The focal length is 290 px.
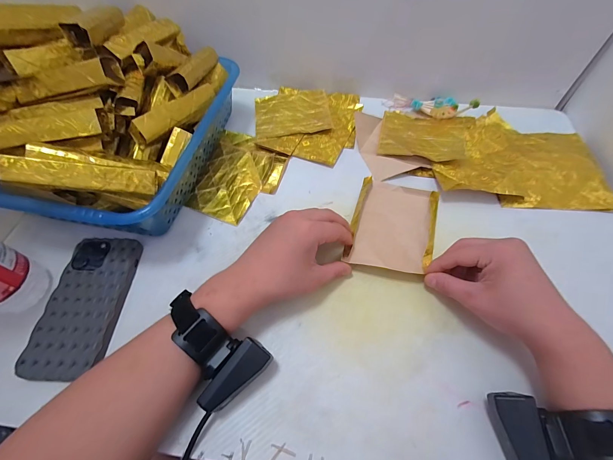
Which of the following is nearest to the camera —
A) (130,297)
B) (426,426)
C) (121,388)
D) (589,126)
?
(121,388)

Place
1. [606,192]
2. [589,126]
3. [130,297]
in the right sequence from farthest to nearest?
[589,126], [606,192], [130,297]

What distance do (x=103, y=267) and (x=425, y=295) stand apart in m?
0.388

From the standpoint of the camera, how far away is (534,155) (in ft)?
1.477

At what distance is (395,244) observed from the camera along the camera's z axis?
1.222ft

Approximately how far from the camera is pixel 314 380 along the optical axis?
298 millimetres

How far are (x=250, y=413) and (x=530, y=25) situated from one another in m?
0.686

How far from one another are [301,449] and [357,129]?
0.448 metres

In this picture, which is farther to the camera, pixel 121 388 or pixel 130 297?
pixel 130 297

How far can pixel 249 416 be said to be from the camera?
285mm

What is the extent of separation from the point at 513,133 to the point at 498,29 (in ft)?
0.593

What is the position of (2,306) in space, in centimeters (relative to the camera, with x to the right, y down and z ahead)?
(-33.8, 8.5, 32.8)

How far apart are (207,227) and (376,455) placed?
31.7 cm

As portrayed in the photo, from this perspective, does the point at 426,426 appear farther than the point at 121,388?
Yes

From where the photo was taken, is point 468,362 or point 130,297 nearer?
point 468,362

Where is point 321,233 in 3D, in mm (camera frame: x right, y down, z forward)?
(16, 4, 299)

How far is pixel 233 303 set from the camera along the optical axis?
0.278 m

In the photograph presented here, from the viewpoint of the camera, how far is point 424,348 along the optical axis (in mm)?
314

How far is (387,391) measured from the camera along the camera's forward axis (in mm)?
292

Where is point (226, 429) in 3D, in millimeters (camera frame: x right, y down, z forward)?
(-76, 189, 278)

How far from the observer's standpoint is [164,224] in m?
0.376

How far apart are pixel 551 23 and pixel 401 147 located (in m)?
0.308

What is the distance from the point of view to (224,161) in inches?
18.15
